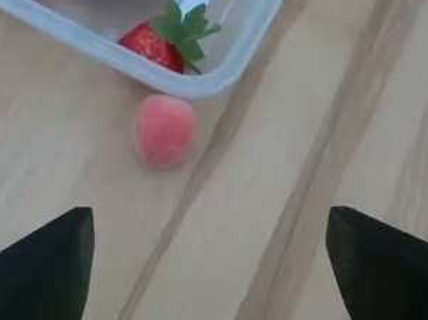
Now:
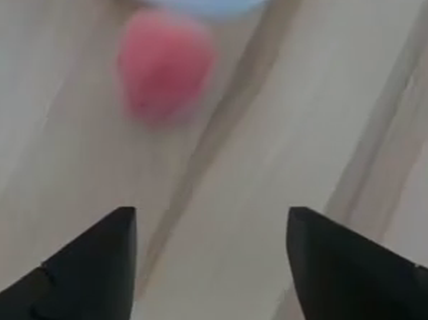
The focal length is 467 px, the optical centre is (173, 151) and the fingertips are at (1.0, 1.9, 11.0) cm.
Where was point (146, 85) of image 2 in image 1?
[154, 143]
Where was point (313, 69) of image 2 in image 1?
[263, 135]
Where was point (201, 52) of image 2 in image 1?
[189, 122]
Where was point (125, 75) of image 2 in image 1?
[141, 136]
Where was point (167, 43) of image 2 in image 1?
[167, 116]
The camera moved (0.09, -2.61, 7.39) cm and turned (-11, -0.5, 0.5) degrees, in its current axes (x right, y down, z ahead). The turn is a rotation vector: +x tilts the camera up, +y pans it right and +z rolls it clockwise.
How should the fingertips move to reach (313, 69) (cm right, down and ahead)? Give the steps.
Same point in image 1: (263, 135)
Lens distortion: small
Corrected for the turn = (263, 135) rotated by (11, 0.5, -0.5) degrees = (269, 43)
Disparity in x = 269 - 313 = -44 px
Pixels from centre = 269 - 173 = 96 px
Depth = (focal length × move right - pixels from centre × move ahead) / disparity = (467 × 0.09 - 96 × 7.39) / (-44) = (42.03 - 709.44) / (-44) = -667.41 / (-44) = 15.2 cm
Right of the camera = (x - centre x) × depth / focal length = (313 - 173) × 15.2 / 467 = 4.6 cm
Down from the camera = (y - centre y) × depth / focal length = (69 - 151) × 15.2 / 467 = -2.7 cm
Offset = (right, down, depth) - fingertips = (4.6, -2.7, 15.2) - (1.0, 1.9, 11.0) = (3.6, -4.6, 4.2) cm
Between the fingers? no
